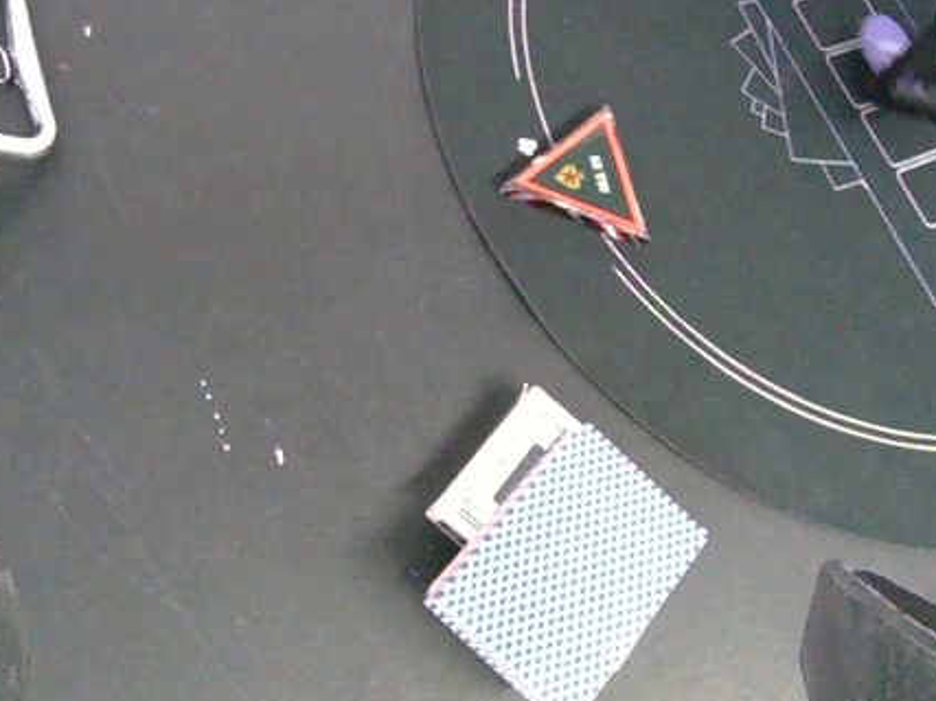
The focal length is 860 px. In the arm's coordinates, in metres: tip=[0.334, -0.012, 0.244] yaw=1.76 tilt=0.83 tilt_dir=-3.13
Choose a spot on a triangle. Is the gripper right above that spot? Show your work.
Triangle: at (586, 178)
Spot straight below the gripper: (295, 635)
Offset right in the image ≈ 0.117 m
Offset up in the image ≈ 0.192 m
Image right, in the arm's axes = (cos(yaw), sin(yaw)) = (cos(1.76), sin(1.76)) = (-0.188, 0.982)
Image up, in the arm's axes = (-sin(yaw), cos(yaw)) = (-0.982, -0.188)
Move = offset right × image right + offset up × image up = 0.117 × (-0.188, 0.982) + 0.192 × (-0.982, -0.188) = (-0.211, 0.079) m
Goal = tip + move = (0.334, -0.012) + (-0.211, 0.079) = (0.123, 0.067) m
Distance to move = √((-0.211)² + 0.079²) = 0.225 m
Lined up (within 0.02 m)? 0.225 ≥ 0.02, so no
